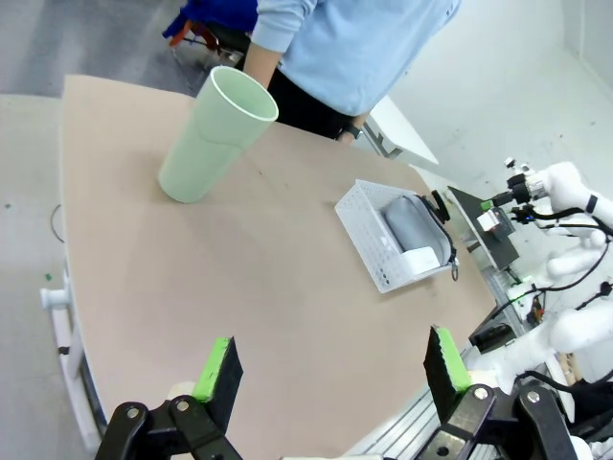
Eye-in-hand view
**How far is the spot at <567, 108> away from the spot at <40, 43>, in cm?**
Approximately 444.8 centimetres.

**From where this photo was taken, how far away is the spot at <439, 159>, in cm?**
The depth is 361.9 centimetres.

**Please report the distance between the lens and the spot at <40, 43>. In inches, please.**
It's 52.9 inches away.

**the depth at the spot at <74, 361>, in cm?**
74.6 centimetres from the camera.

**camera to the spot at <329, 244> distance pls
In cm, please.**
Approximately 58.7 centimetres.

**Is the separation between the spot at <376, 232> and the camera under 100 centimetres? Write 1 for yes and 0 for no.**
1

